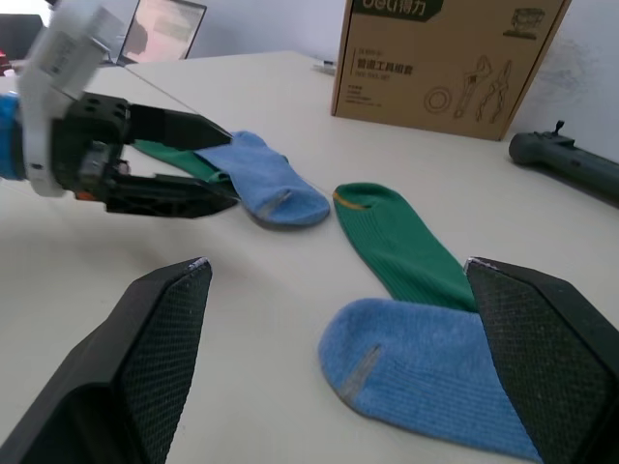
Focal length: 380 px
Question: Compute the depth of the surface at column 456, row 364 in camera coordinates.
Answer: The camera sees the surface at column 456, row 364 at a depth of 21.9 cm.

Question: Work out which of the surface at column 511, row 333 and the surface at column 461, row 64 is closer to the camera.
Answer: Of the surface at column 511, row 333 and the surface at column 461, row 64, the one in front from the camera's view is the surface at column 511, row 333.

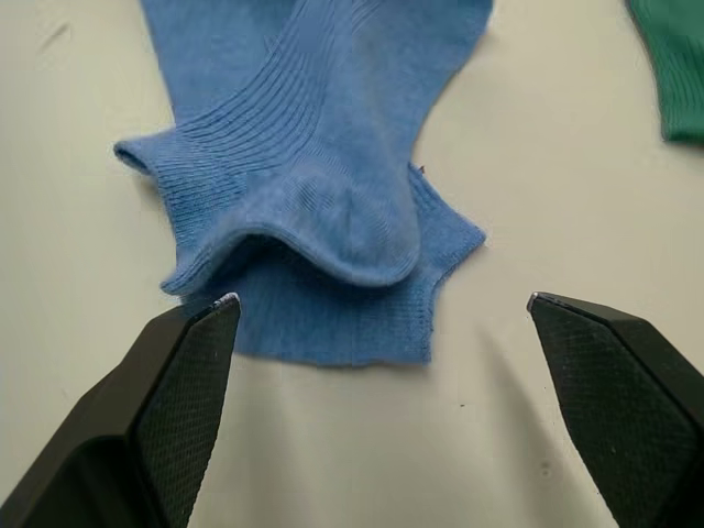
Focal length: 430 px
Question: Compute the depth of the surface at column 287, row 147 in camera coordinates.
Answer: The camera sees the surface at column 287, row 147 at a depth of 15.4 cm.

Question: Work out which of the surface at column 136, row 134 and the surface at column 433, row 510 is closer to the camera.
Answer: Of the surface at column 136, row 134 and the surface at column 433, row 510, the one in front from the camera's view is the surface at column 433, row 510.

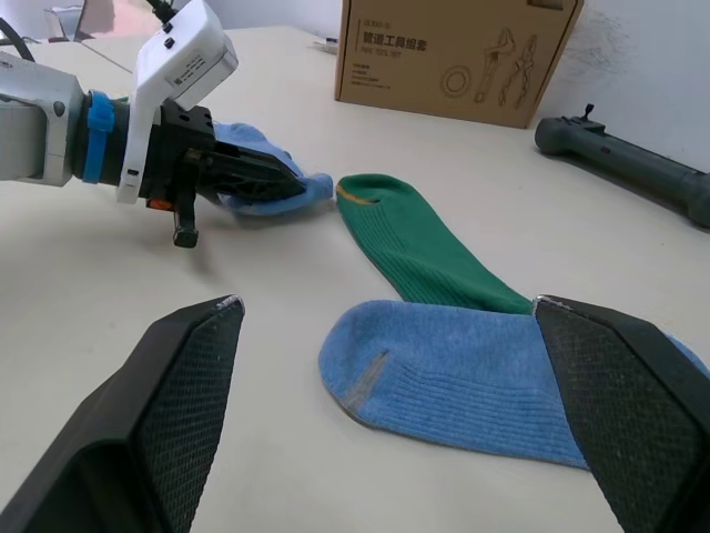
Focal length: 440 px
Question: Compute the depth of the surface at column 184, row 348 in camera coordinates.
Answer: The camera sees the surface at column 184, row 348 at a depth of 7.0 cm.

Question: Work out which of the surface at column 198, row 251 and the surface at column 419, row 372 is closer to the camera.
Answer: Of the surface at column 198, row 251 and the surface at column 419, row 372, the one in front from the camera's view is the surface at column 419, row 372.

